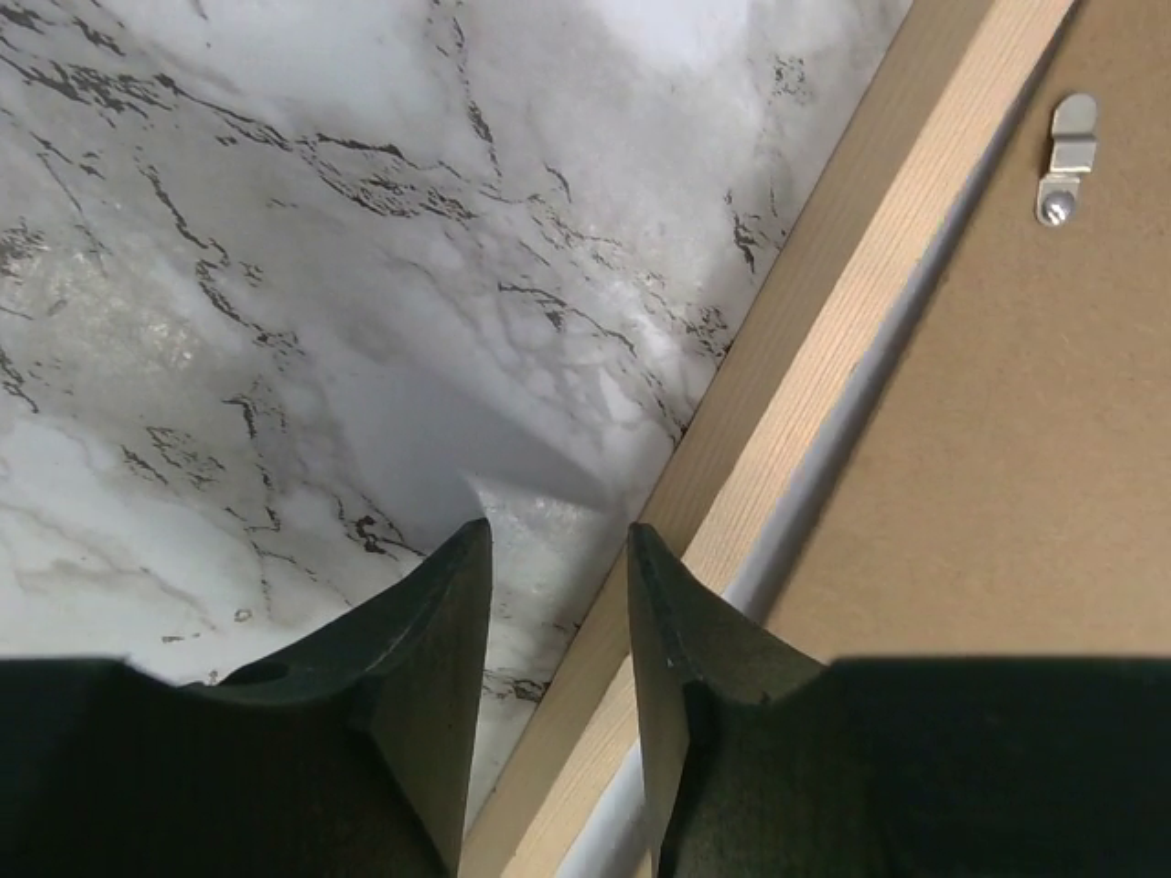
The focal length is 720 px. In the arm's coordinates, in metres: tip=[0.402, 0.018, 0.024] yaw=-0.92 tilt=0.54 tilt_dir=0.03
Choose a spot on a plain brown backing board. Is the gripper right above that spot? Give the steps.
Plain brown backing board: pixel (998, 511)
Spot straight below the gripper: (549, 520)
Gap right in the picture ≈ 0.121 m
Gap up in the picture ≈ -0.016 m
Picture right, in the arm's axes = (cos(yaw), sin(yaw)) = (cos(-0.92), sin(-0.92)) = (0.606, -0.796)
Picture up, in the arm's axes = (-sin(yaw), cos(yaw)) = (0.796, 0.606)
Move = gap right * picture right + gap up * picture up = 0.121 * (0.606, -0.796) + (-0.016) * (0.796, 0.606) = (0.061, -0.106) m
Goal = tip + move = (0.402, 0.018) + (0.061, -0.106) = (0.463, -0.088) m
Length of the move = sqrt(0.061^2 + (-0.106)^2) = 0.122 m
Lined up (within 0.02 m)? 0.122 >= 0.02, so no
